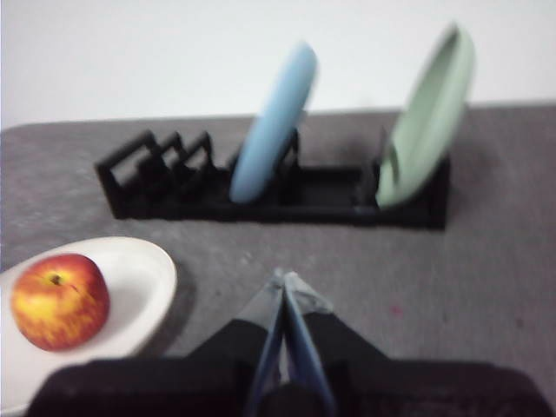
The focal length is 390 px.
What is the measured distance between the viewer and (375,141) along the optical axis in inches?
24.61

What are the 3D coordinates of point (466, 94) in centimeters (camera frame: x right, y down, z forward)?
(14.8, -9.2, 32.2)

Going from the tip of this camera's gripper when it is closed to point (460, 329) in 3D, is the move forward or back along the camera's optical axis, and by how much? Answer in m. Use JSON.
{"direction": "forward", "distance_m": 0.166}

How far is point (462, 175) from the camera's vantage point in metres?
0.495

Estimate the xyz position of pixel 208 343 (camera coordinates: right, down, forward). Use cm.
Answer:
(-1.7, 3.0, 8.6)

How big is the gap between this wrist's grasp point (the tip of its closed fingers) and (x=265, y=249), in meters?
0.283

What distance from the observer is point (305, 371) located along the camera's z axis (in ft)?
0.297

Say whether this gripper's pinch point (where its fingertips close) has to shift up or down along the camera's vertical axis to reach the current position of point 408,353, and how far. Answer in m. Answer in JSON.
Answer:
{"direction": "down", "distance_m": 0.081}

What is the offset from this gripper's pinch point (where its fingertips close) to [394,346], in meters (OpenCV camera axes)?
(0.082, 0.078, 0.161)

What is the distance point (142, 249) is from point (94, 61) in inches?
24.25

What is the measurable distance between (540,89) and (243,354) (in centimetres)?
78.9

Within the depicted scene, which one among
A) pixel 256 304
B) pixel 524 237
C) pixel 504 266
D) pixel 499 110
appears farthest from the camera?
pixel 499 110

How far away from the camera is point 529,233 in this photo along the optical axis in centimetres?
38.5

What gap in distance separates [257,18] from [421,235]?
533 millimetres

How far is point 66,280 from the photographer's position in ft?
1.010

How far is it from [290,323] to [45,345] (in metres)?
0.284

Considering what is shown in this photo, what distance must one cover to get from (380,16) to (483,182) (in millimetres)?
372

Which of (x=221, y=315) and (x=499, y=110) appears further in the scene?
(x=499, y=110)

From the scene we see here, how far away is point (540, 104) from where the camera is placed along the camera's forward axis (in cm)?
66.6

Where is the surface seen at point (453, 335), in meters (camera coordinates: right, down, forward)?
(0.126, 0.097, 0.296)

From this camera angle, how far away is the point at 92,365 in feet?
0.186

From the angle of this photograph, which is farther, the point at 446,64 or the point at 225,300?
the point at 446,64

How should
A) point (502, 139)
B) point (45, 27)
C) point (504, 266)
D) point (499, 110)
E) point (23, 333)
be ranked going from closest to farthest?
point (23, 333) → point (504, 266) → point (502, 139) → point (499, 110) → point (45, 27)

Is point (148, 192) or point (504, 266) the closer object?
point (504, 266)

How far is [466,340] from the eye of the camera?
0.291m

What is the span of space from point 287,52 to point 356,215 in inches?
17.57

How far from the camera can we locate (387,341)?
0.298 meters
